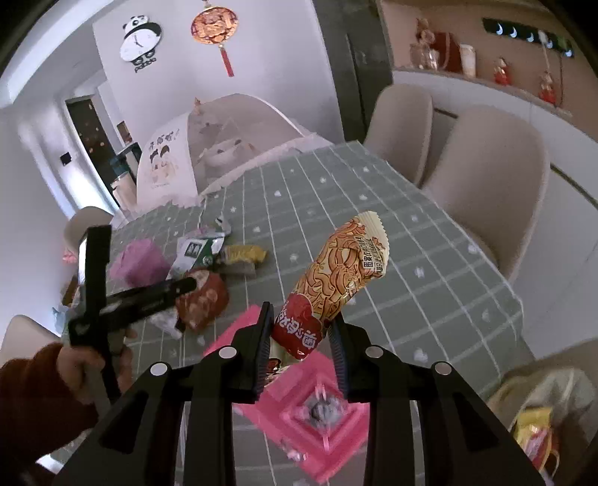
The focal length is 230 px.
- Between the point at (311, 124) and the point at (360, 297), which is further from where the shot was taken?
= point at (311, 124)
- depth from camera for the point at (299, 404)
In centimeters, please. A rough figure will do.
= 16
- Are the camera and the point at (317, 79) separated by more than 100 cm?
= yes
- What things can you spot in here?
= I can see a table with a grey-green checked cloth, chairs, snack packets, a bright pink object, a mesh food cover, a lined bin, wall decorations and black grippers.
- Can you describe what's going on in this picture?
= A black gripper holds up a snack packet over a dining table covered with a checked cloth, while a person's hand holds another black device at the left.
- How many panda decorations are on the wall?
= Just one.
